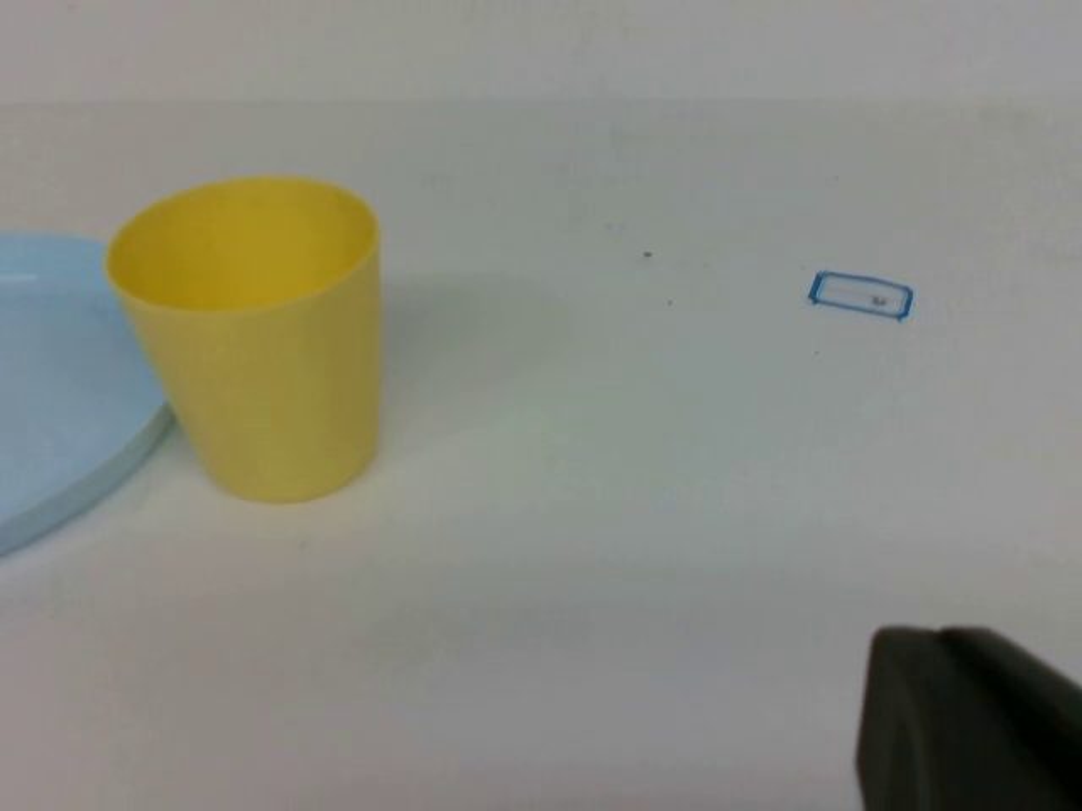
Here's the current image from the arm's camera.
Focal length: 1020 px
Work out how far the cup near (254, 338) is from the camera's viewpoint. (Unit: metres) 0.269 metres
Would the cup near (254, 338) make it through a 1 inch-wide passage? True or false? false
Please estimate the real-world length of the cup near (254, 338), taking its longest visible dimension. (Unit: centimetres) 10.1 centimetres
